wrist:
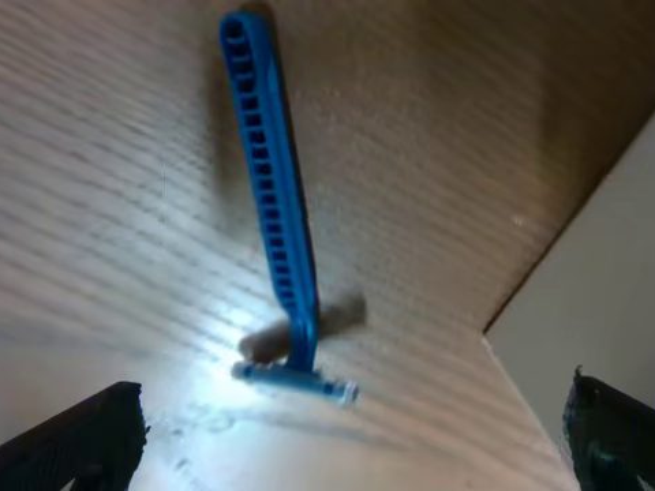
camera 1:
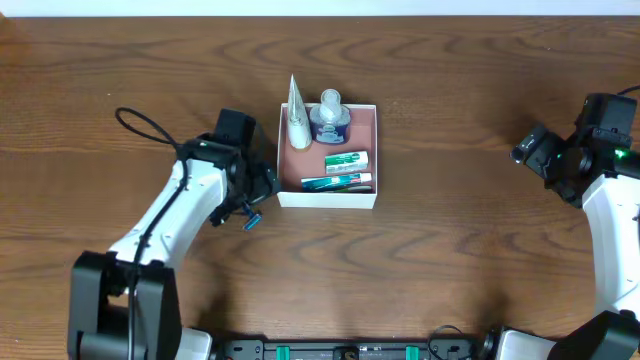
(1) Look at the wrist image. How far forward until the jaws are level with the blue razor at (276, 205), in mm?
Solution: 49 millimetres in the pointing direction.
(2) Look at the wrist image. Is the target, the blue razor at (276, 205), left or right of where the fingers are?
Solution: That's left.
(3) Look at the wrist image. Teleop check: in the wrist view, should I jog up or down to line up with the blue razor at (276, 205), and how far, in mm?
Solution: That's 27 millimetres up, gripper frame.
